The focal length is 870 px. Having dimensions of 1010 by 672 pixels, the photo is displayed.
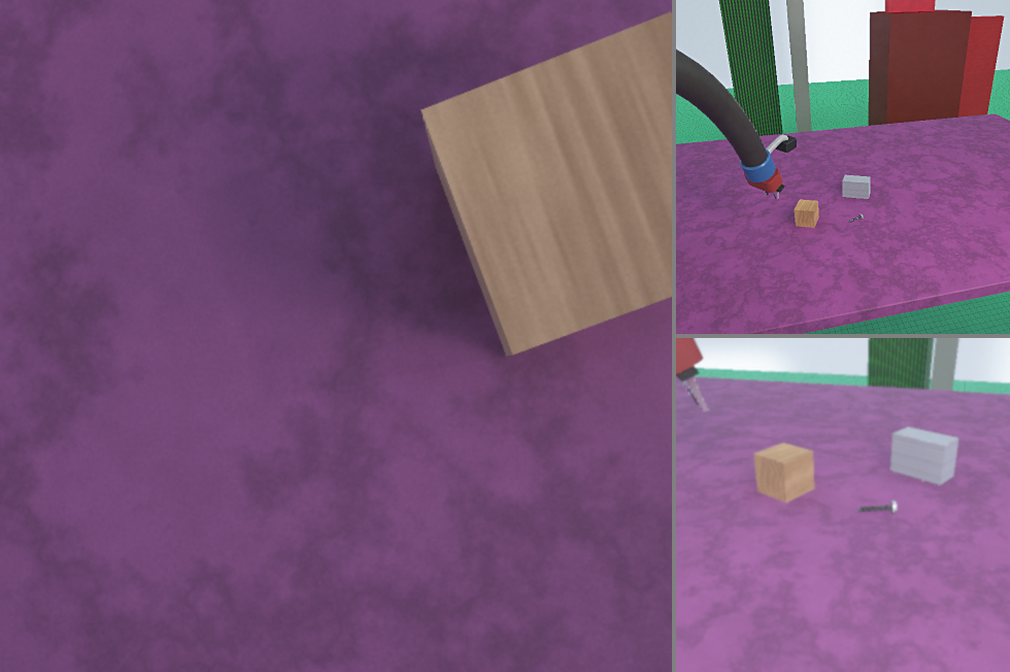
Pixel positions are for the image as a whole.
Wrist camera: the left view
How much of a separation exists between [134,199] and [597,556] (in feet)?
0.461

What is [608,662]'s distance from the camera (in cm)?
19.5

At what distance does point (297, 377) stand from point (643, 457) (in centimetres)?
8.3

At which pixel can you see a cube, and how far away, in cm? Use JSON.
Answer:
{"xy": [591, 185], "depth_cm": 15.2}

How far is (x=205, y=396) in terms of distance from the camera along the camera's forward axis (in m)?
0.213

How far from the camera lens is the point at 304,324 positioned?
210 millimetres

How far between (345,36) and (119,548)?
136 millimetres

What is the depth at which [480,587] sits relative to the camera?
0.201m

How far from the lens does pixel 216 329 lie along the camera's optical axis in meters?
0.213

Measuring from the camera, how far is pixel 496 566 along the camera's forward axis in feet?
0.657

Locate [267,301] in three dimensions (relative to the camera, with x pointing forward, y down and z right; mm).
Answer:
(211, -8, -16)

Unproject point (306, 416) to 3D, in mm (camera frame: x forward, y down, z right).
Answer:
(209, 19, -7)

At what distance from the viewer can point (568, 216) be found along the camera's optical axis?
0.153m

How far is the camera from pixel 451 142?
0.157 m
